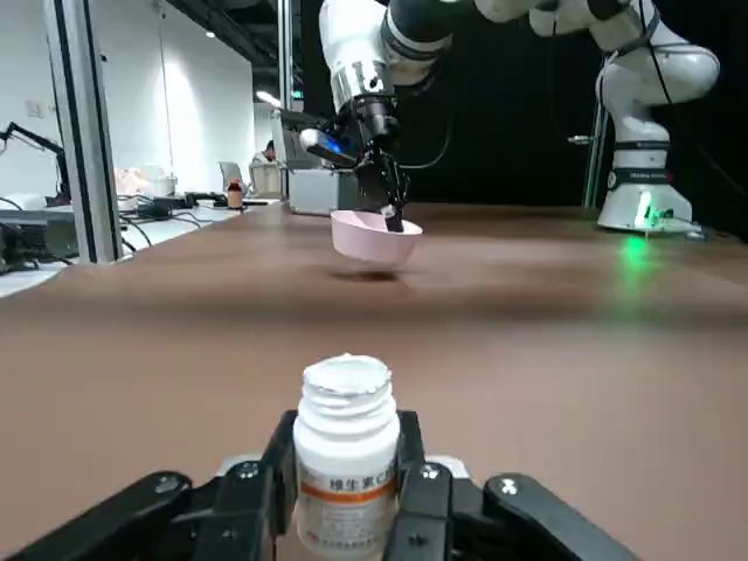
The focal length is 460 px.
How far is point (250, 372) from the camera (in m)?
0.32
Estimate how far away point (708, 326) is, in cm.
43.6
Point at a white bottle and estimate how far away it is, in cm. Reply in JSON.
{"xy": [346, 429], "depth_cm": 12.7}
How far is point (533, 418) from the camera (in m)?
0.27
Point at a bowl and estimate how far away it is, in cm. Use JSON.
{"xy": [362, 239], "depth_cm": 53.7}
